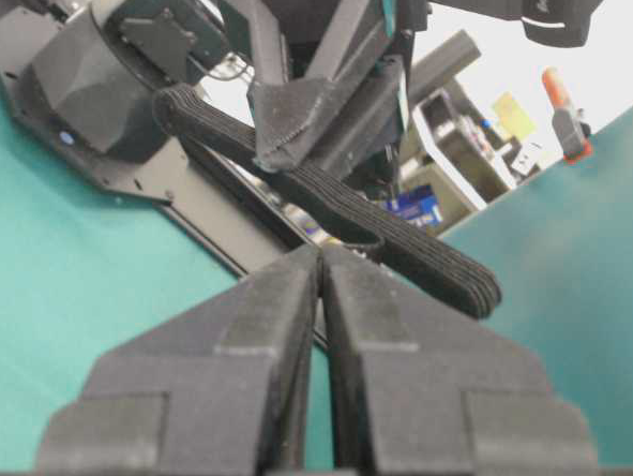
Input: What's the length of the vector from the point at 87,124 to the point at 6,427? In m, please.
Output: 0.266 metres.
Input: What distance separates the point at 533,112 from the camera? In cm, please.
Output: 303.3 centimetres.
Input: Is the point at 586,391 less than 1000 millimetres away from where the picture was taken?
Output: Yes.
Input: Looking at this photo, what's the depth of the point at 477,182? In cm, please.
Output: 274.8 centimetres.
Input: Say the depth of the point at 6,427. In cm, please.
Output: 36.9 centimetres.
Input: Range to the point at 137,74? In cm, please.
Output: 54.0 centimetres.
